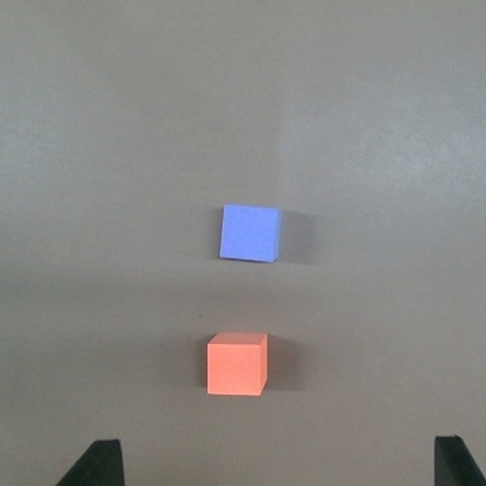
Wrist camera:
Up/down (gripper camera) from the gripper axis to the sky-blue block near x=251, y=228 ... up
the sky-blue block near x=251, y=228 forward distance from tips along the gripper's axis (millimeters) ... 443
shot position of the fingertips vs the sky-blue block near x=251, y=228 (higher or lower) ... lower
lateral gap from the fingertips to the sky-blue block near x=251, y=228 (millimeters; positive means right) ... -56
